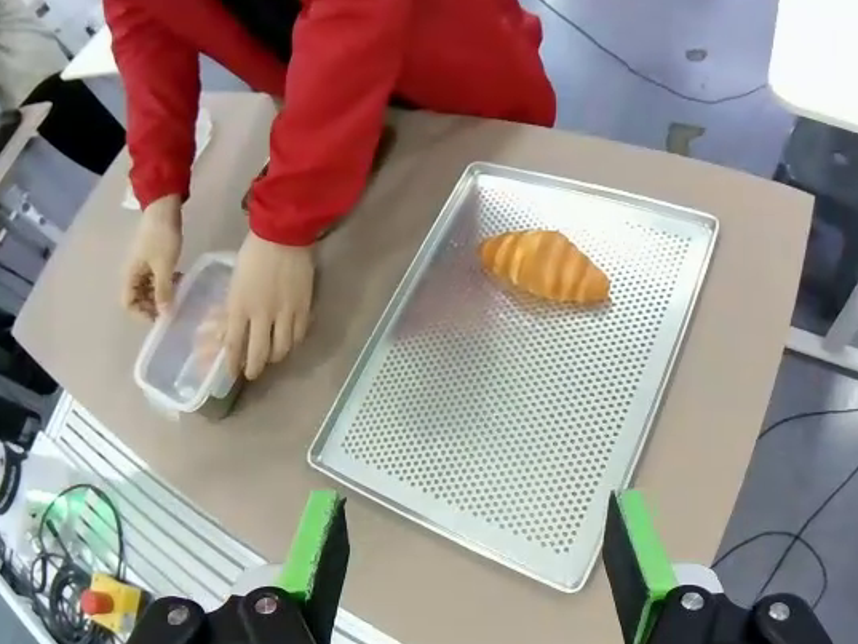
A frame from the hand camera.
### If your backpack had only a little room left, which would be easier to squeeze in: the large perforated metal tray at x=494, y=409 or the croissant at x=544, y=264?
the croissant

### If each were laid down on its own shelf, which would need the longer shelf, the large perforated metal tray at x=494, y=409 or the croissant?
the large perforated metal tray

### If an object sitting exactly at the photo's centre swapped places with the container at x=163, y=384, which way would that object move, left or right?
left

